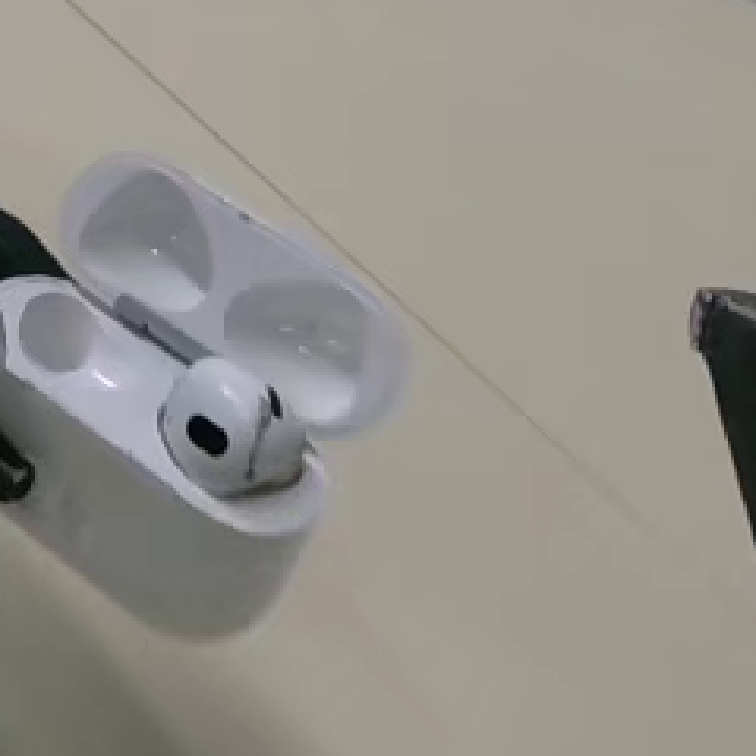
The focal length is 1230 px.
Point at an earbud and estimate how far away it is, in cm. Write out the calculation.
Location: (231, 436)
Endpoints: (177, 380), (281, 485)
Span in pixels = √((281 - 177)² + (485 - 380)²) = 148 px
Real span ≈ 1.7 cm
Distance from the camera = focal length · real span / span in pixels = 1230 · 1.7 / 148 = 14.1 cm
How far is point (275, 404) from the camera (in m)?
0.143
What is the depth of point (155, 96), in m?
0.471
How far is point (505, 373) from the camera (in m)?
0.376
